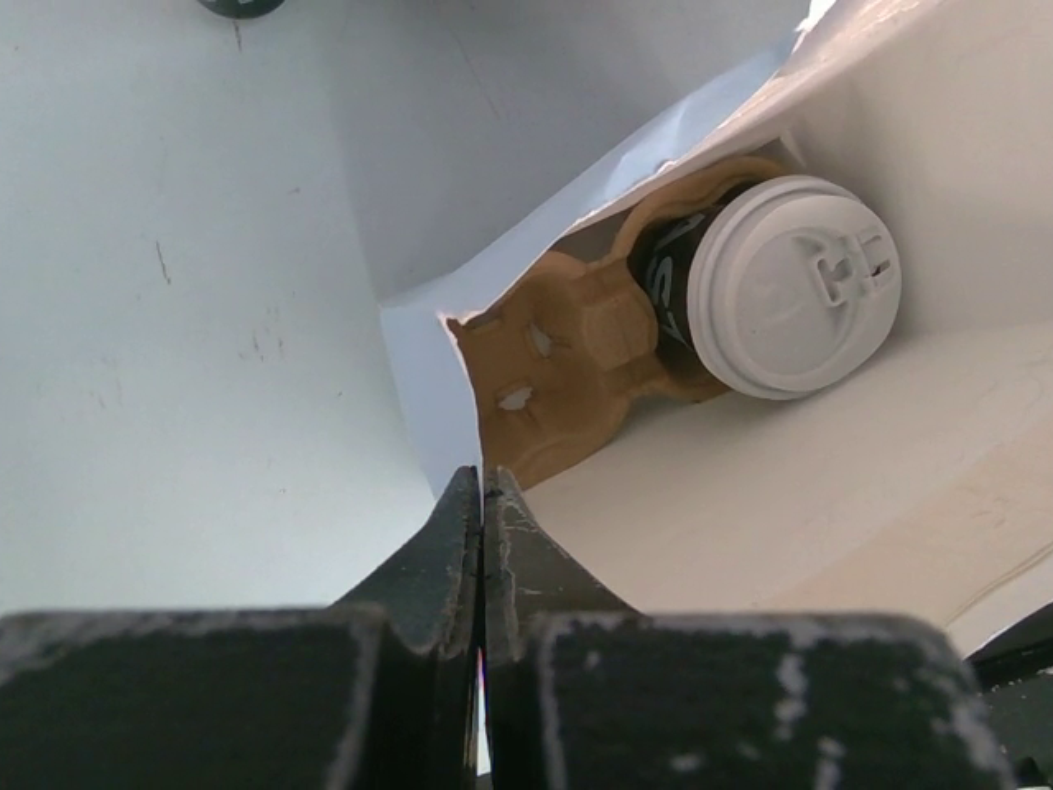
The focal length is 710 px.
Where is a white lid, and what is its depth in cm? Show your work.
Pixel: (795, 264)
Endpoints: (709, 370), (870, 210)
Apparent size = sqrt((870 - 709)^2 + (370 - 210)^2) = 227 px
Physical size ≈ 8.8 cm
Depth = focal length * physical size / apparent size = 710 * 8.8 / 227 = 27.5 cm
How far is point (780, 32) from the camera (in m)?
0.41
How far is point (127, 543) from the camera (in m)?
0.38
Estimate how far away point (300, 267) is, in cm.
39.3
